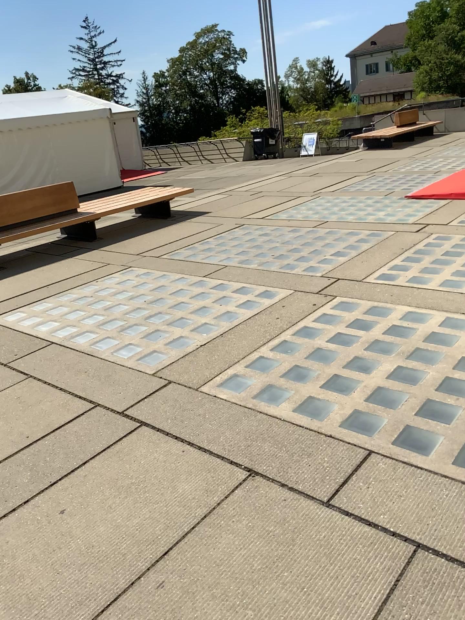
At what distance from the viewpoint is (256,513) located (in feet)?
6.71

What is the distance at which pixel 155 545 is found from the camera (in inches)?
76.8

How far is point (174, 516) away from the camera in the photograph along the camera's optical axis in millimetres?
2082

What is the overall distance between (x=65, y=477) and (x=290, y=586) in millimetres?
1194

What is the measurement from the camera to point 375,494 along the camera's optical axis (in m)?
2.06

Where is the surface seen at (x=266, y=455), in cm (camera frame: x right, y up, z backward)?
(16, -70, -237)

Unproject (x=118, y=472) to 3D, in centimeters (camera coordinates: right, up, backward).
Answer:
(-52, -78, -239)

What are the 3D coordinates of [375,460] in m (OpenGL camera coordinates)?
(0.62, -0.68, -2.23)

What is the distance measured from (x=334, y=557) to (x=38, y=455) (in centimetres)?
155

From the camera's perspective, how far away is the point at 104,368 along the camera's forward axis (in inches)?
135

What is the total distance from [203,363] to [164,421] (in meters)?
0.66

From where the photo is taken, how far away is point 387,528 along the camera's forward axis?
189cm

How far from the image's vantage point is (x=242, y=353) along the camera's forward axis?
11.3 ft

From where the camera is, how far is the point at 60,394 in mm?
3164

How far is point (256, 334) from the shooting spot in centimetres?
374

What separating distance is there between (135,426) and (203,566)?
105 centimetres

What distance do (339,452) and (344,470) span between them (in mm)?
118
